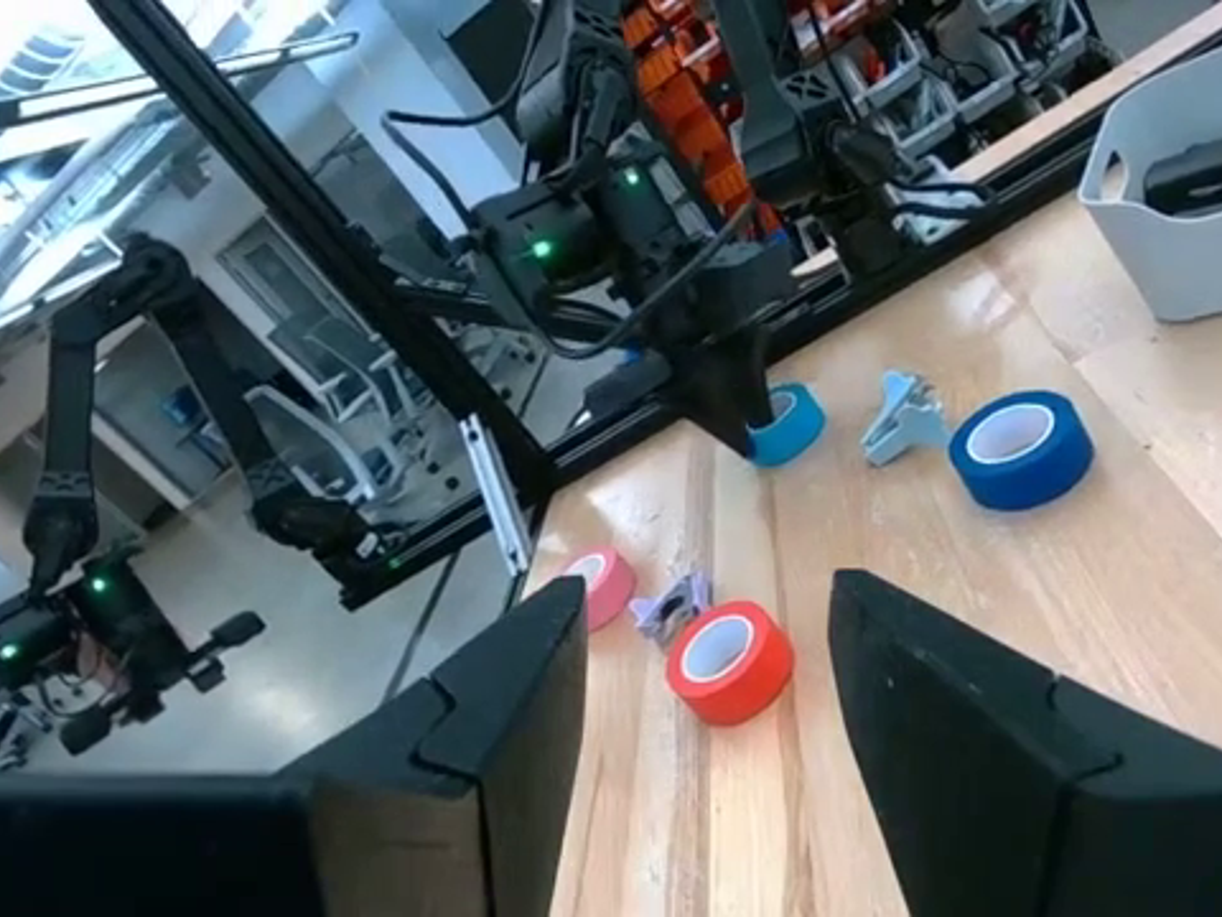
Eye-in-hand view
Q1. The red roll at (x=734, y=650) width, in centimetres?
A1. Width-wise, the red roll at (x=734, y=650) comes in at 5.8 cm.

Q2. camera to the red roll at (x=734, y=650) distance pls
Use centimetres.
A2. From the lens, the red roll at (x=734, y=650) is about 42.6 cm away.

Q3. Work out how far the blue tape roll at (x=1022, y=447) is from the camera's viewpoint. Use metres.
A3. The camera is separated from the blue tape roll at (x=1022, y=447) by 0.403 m.

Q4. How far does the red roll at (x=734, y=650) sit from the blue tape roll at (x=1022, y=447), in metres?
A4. Measured point to point, the blue tape roll at (x=1022, y=447) and the red roll at (x=734, y=650) are 0.174 m apart.

